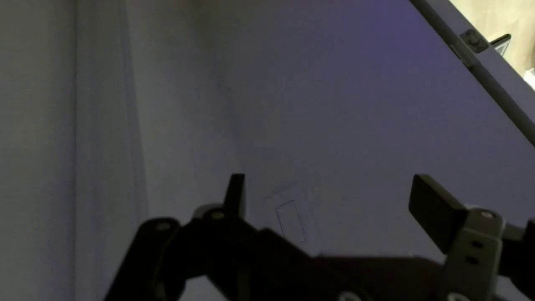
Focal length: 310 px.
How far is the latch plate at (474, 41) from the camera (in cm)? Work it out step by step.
Actual size ≈ 5.1 cm
Edge pixels: (466, 31), (483, 50)
Apparent size = √((483 - 466)² + (50 - 31)²) = 25 px
Distance = focal length · actual size / apparent size = 310 · 5.1 / 25 = 63.2 cm
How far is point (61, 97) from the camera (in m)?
0.388
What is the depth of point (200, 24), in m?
0.670
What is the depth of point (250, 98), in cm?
56.4
